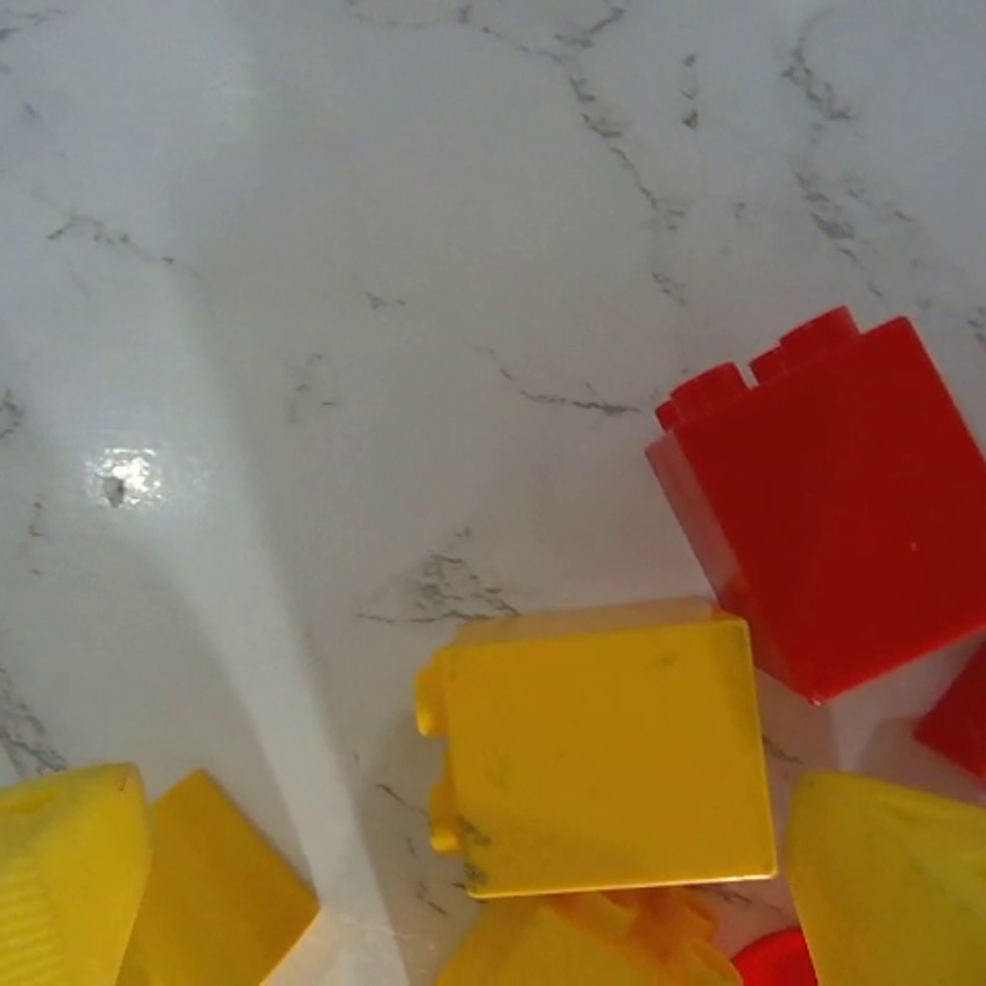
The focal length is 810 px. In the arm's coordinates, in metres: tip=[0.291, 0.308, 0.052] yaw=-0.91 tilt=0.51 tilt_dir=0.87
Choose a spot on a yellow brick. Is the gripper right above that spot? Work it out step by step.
Yellow brick: pixel (607, 750)
Where the gripper would land: (476, 791)
Offset right in the picture: about 0.016 m
Offset up in the picture: about 0.006 m
Picture right, in the arm's axes = (cos(yaw), sin(yaw)) = (cos(-0.91), sin(-0.91)) = (0.614, -0.790)
Picture up, in the arm's axes = (-sin(yaw), cos(yaw)) = (0.790, 0.614)
Move = offset right * picture right + offset up * picture up = 0.016 * (0.614, -0.790) + 0.006 * (0.790, 0.614) = (0.015, -0.009) m
Goal = tip + move = (0.291, 0.308) + (0.015, -0.009) = (0.306, 0.299) m
Length of the move = sqrt(0.015^2 + (-0.009)^2) = 0.017 m
Lined up (within 0.02 m)? 0.017 < 0.02, so yes
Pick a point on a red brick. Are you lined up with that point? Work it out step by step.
Red brick: pixel (845, 531)
Where the gripper would land: (476, 791)
Offset right in the picture: about 0.044 m
Offset up in the picture: about 0.033 m
Picture right, in the arm's axes = (cos(yaw), sin(yaw)) = (cos(-0.91), sin(-0.91)) = (0.614, -0.790)
Picture up, in the arm's axes = (-sin(yaw), cos(yaw)) = (0.790, 0.614)
Move = offset right * picture right + offset up * picture up = 0.044 * (0.614, -0.790) + 0.033 * (0.790, 0.614) = (0.053, -0.014) m
Goal = tip + move = (0.291, 0.308) + (0.053, -0.014) = (0.344, 0.294) m
Length of the move = sqrt(0.053^2 + (-0.014)^2) = 0.055 m
Lined up (within 0.02 m)? 0.055 >= 0.02, so no
